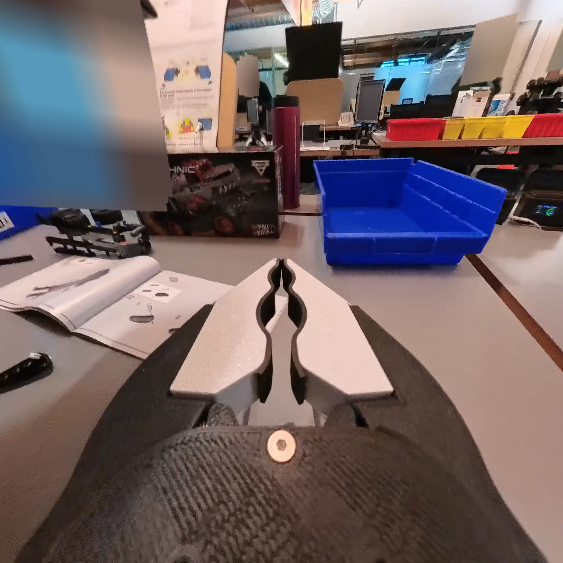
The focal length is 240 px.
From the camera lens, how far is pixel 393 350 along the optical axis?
0.076 meters

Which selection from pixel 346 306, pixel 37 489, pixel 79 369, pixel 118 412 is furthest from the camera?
pixel 79 369

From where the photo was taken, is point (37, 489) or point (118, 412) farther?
point (37, 489)

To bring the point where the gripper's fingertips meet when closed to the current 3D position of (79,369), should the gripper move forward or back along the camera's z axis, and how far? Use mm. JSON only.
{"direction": "forward", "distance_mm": 58}

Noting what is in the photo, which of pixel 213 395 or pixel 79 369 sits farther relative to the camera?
pixel 79 369

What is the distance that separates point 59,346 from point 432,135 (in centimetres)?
186.6

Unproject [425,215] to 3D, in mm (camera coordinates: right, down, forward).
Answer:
(260, -119, 427)

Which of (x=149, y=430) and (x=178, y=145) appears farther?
(x=178, y=145)

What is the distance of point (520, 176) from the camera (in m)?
0.453

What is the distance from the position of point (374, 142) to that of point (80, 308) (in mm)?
2077

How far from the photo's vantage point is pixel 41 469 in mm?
150

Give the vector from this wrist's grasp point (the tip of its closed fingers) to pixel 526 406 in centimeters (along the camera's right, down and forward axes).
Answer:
(18.1, 10.7, 2.2)

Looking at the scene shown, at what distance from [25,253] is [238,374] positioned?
0.558m

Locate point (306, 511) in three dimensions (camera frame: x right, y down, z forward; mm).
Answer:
(4, 40, 41)

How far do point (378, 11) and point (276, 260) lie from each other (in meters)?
7.409

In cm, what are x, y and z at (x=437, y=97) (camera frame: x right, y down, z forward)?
(135.9, -159.8, 205.1)

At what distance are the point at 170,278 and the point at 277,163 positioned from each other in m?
0.242

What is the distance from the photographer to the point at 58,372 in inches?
8.21

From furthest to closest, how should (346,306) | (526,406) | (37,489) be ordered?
(526,406), (37,489), (346,306)

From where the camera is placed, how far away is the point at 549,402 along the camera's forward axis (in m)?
0.176

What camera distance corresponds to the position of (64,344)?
23.5cm

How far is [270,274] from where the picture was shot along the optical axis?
0.379ft

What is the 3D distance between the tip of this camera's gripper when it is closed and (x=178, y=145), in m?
0.482

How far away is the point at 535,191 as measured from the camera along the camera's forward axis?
0.457m

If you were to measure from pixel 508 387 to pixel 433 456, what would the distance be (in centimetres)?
20.4

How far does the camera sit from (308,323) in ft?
0.283

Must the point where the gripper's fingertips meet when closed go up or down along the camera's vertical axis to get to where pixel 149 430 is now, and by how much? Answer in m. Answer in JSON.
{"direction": "down", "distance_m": 0.049}
